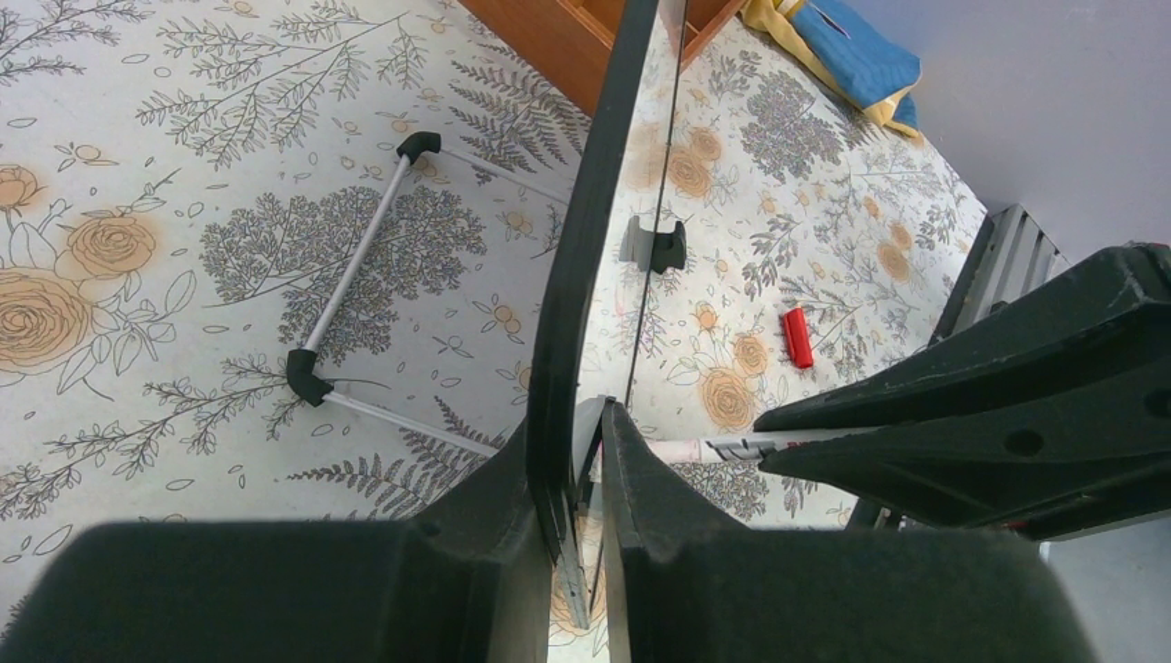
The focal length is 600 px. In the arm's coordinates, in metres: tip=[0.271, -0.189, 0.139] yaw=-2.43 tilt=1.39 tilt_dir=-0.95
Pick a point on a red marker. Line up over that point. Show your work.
Red marker: at (794, 328)
Spot straight below the gripper: (446, 514)
Error right in the picture ≈ 0.218 m
Error up in the picture ≈ 0.144 m
Picture right, in the arm's axes = (cos(yaw), sin(yaw)) = (cos(-2.43), sin(-2.43)) = (-0.757, -0.653)
Picture up, in the arm's axes = (-sin(yaw), cos(yaw)) = (0.653, -0.757)
Move = error right × picture right + error up × picture up = 0.218 × (-0.757, -0.653) + 0.144 × (0.653, -0.757) = (-0.071, -0.251) m
Goal = tip + move = (0.271, -0.189) + (-0.071, -0.251) = (0.200, -0.440) m
Distance to move = √((-0.071)² + (-0.251)²) = 0.261 m
Already lined up (within 0.02 m)? 0.261 ≥ 0.02, so no
